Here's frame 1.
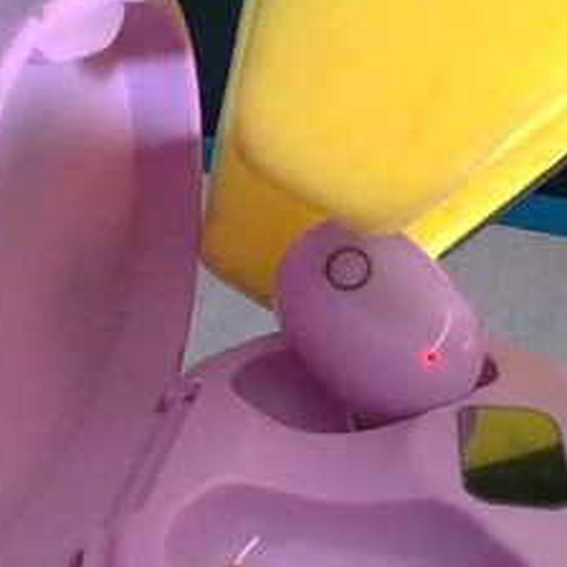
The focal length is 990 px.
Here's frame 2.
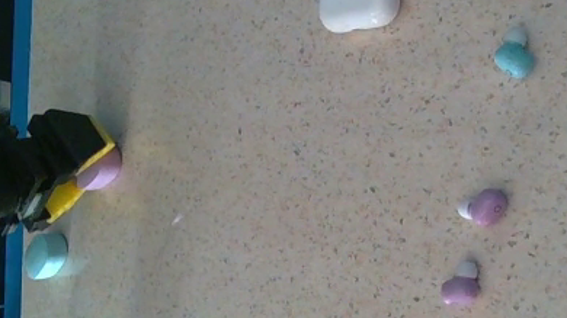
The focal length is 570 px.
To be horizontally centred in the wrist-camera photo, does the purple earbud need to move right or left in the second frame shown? left
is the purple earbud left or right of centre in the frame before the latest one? right
